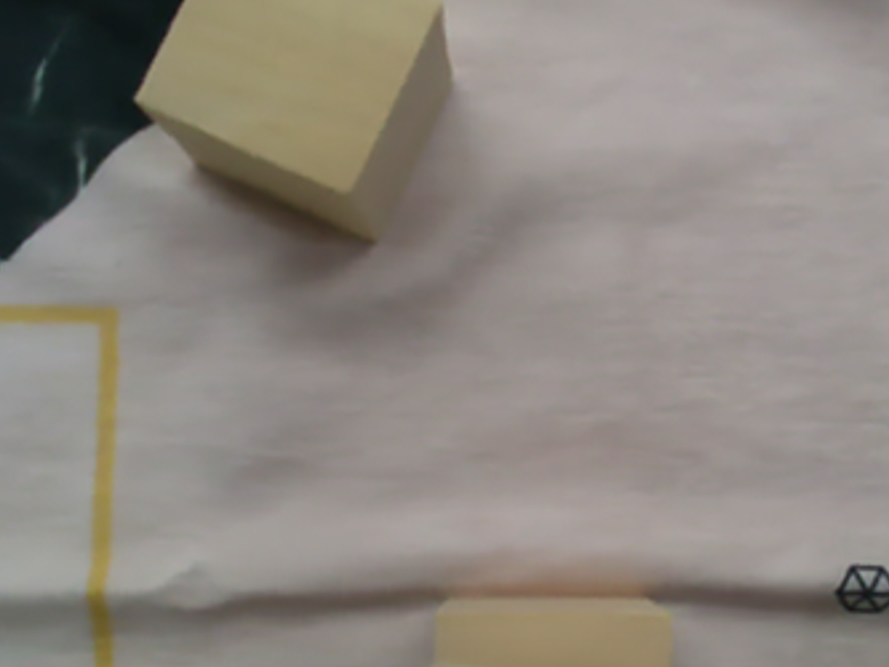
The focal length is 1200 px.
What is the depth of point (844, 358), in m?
0.37
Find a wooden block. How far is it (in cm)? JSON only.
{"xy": [599, 638], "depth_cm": 32.0}
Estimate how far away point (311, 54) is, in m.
0.32
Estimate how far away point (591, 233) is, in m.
0.37
